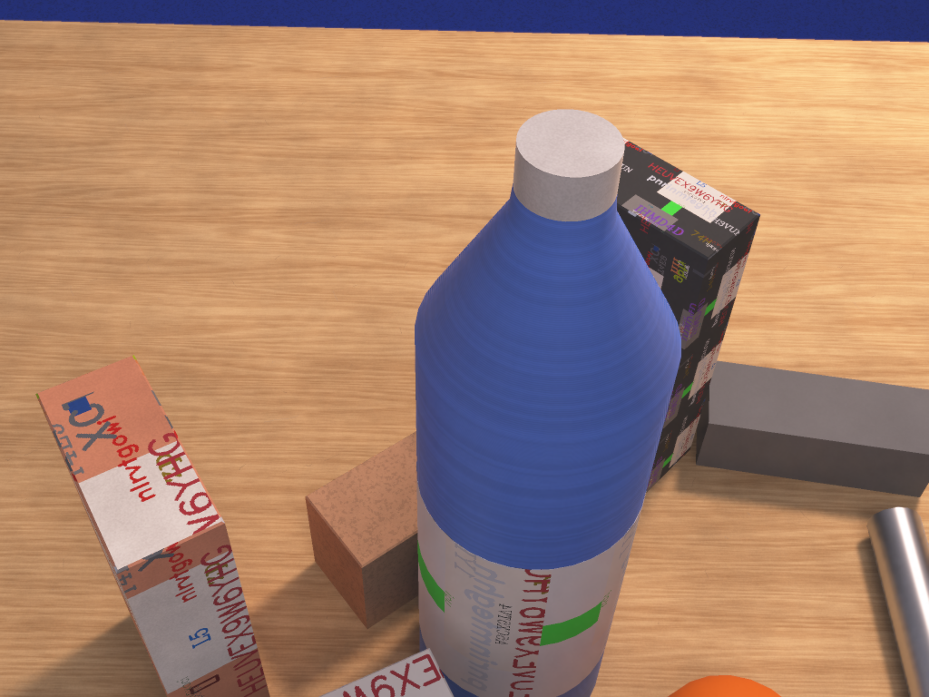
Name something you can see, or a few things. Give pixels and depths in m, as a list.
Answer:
- box (157,532): 0.376 m
- bottle (538,421): 0.333 m

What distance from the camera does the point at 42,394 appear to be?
414 millimetres

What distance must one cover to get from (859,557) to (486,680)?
22.9 cm

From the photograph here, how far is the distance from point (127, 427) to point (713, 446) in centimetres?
32.5

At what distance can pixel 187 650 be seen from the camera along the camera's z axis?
16.65 inches

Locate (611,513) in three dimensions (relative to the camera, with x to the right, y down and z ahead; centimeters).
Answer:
(5.0, 5.7, 37.8)

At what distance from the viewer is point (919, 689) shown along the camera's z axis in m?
0.510

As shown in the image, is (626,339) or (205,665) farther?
(205,665)

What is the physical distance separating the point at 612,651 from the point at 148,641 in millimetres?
236

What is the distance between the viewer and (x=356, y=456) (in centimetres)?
61.3

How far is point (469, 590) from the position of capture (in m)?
0.417

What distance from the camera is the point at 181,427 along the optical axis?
0.623m

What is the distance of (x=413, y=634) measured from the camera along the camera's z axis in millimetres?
543

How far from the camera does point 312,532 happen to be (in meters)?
0.543

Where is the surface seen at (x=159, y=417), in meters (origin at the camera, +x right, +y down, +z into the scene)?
(-0.113, 0.025, 0.408)

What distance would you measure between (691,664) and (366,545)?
0.560ft

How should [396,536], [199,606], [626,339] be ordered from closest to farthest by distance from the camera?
[626,339]
[199,606]
[396,536]

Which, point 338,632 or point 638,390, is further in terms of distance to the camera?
point 338,632
